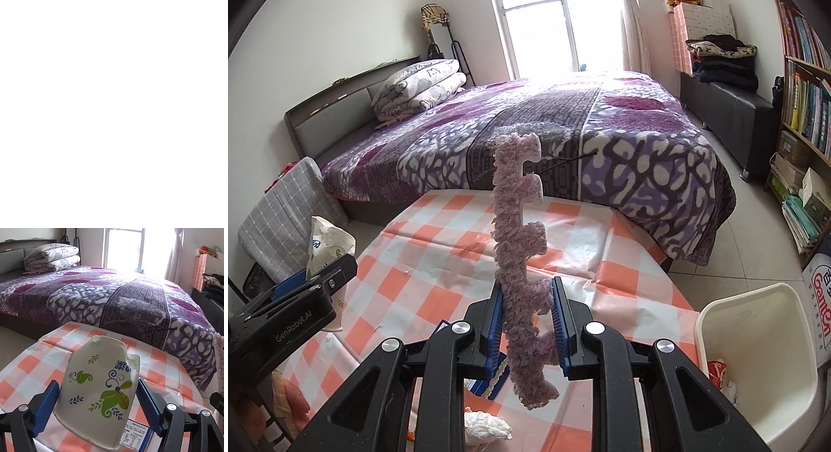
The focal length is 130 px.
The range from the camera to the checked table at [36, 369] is 296 mm.
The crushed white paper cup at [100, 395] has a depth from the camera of 86 mm.
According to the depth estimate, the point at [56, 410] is 87 mm from the camera.
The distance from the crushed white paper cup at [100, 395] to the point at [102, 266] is 2685 mm.
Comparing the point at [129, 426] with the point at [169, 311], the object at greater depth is the point at [169, 311].
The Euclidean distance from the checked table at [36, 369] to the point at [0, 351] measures 670 mm.
